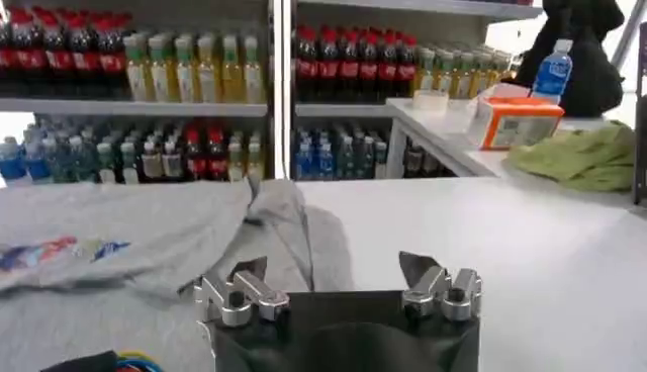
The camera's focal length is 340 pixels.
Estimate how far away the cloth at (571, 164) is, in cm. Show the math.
Real size ~ 9.2 cm
Endpoints: (571, 131), (571, 187)
Apparent size = 187 - 131 = 56 px
Depth = focal length * real size / apparent size = 340 * 9.2 / 56 = 55.9 cm
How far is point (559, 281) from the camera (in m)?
0.322
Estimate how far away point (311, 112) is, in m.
1.144
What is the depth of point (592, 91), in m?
0.934
